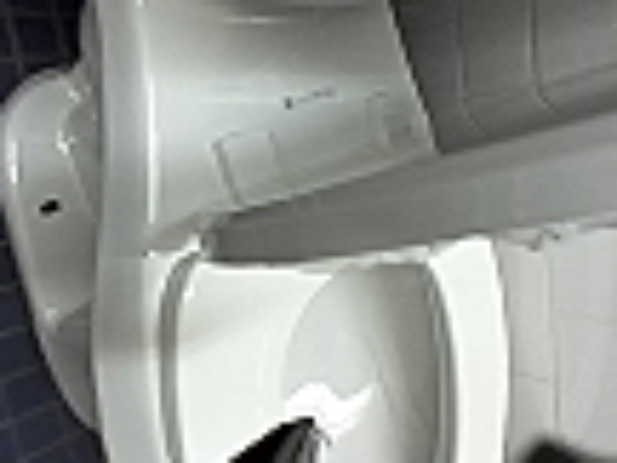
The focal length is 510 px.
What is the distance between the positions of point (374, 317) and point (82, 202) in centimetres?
38.8

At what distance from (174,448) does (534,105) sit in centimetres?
42.2

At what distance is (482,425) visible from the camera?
1.611 feet

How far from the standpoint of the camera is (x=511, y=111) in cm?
49.1

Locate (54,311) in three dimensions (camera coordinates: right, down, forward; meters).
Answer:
(-0.295, 0.095, 0.637)

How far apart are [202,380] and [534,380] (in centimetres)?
38.2

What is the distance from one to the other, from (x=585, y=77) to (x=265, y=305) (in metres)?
0.349

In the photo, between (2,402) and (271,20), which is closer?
(271,20)

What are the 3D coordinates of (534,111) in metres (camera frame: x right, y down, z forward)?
(0.220, -0.117, 0.477)

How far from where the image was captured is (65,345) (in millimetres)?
627

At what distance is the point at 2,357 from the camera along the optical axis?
0.629m

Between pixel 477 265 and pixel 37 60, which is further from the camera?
pixel 37 60

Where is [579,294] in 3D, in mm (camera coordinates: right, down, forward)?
(268, 62, 476)

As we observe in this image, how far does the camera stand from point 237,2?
12.84 inches

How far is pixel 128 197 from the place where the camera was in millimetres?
301

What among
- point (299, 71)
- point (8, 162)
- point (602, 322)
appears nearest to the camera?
point (299, 71)

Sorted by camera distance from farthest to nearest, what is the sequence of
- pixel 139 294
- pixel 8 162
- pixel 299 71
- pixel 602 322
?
pixel 8 162, pixel 602 322, pixel 299 71, pixel 139 294

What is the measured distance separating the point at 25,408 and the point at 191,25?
0.541m

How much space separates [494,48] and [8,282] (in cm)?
59.5

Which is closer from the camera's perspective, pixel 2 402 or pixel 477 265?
pixel 477 265

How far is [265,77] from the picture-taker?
1.125 ft

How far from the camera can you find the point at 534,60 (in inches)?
18.37

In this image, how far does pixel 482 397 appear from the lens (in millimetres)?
491
